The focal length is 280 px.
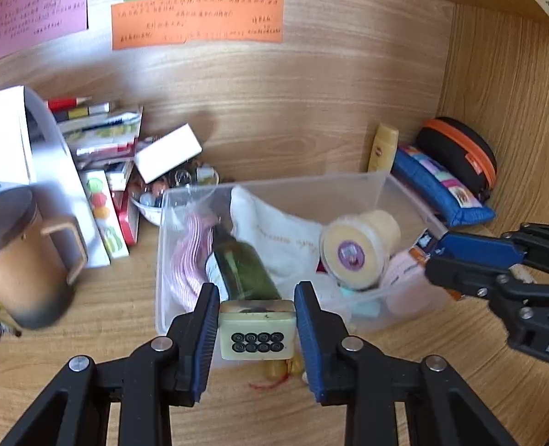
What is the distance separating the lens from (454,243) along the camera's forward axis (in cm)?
15.7

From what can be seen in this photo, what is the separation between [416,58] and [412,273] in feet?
1.21

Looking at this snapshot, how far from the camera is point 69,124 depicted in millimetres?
221

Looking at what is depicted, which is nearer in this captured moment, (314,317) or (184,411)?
(314,317)

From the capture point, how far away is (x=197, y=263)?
0.21 metres

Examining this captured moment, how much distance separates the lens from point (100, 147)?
0.695 feet

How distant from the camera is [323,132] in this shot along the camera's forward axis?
0.41m

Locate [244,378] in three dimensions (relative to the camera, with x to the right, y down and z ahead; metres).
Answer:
(-0.022, 0.123, 0.198)

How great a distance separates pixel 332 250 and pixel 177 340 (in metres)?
0.20

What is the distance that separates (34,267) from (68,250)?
0.06 m

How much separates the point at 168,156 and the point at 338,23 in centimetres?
28.8

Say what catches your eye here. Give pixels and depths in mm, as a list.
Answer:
- mahjong tile (257, 336): 112 mm

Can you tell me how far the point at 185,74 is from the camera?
0.30m

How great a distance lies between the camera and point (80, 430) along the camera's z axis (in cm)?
3.9

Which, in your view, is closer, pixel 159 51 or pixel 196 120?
pixel 159 51

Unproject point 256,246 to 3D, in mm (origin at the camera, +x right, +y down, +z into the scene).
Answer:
(-14, 19, 227)

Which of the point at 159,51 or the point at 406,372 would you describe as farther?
the point at 159,51

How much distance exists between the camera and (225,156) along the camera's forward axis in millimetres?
379
